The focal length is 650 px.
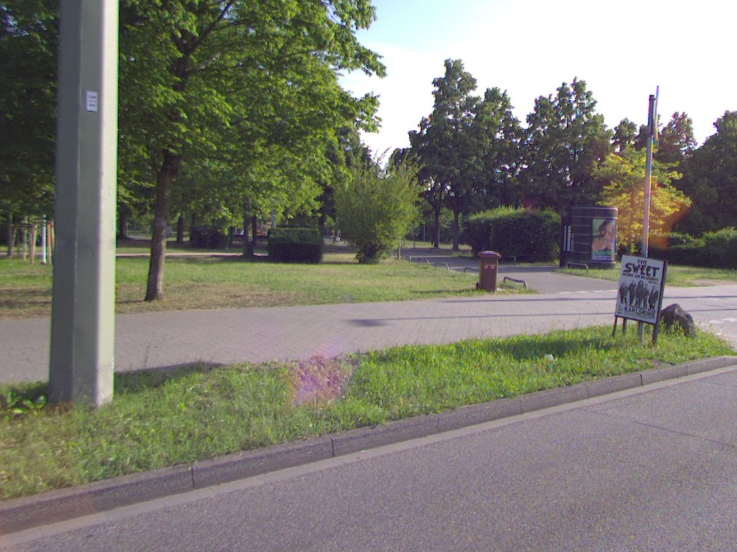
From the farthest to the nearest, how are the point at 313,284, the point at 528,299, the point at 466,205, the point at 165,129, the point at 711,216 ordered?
the point at 711,216 > the point at 466,205 > the point at 313,284 > the point at 528,299 > the point at 165,129

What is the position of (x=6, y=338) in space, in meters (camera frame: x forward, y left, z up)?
(7.69, 3.99, -0.65)

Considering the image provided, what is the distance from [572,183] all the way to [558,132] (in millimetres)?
5252

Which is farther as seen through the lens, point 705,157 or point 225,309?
point 705,157

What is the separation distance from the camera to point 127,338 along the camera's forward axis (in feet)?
25.8

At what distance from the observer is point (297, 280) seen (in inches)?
661

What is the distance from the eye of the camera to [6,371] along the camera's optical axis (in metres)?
6.16

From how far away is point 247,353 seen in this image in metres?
7.13

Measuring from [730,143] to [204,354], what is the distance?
190 ft

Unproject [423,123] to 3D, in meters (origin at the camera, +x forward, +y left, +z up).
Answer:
(47.33, -4.07, 10.86)

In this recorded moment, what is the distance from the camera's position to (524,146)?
5367cm

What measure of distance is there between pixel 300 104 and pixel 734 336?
8432 mm

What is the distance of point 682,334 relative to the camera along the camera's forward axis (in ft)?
29.8

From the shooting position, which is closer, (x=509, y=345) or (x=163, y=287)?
(x=509, y=345)

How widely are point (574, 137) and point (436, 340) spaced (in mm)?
43154

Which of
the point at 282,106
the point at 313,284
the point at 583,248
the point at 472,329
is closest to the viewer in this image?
the point at 472,329

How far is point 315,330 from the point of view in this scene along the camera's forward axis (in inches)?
346

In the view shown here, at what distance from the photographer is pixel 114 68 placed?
5.21 m

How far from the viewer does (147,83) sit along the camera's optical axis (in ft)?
29.7

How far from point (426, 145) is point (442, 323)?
39641 mm

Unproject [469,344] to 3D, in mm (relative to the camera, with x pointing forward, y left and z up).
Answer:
(7891, -1240, -813)

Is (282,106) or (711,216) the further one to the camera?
(711,216)

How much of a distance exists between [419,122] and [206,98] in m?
38.8
